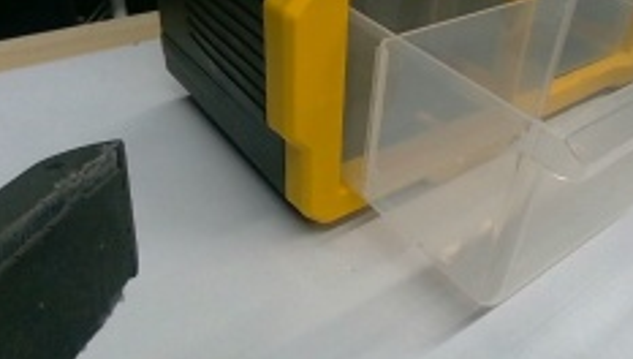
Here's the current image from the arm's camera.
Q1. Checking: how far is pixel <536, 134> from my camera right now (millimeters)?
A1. The camera is 155 millimeters from pixel <536, 134>.

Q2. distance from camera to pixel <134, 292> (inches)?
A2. Depth: 9.6 inches.

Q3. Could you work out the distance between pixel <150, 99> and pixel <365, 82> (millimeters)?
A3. 185 millimeters

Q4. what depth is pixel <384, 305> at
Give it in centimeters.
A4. 24.0 centimeters or so.

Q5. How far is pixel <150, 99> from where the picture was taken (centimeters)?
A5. The depth is 35.8 centimeters.

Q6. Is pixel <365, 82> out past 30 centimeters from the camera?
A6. No.

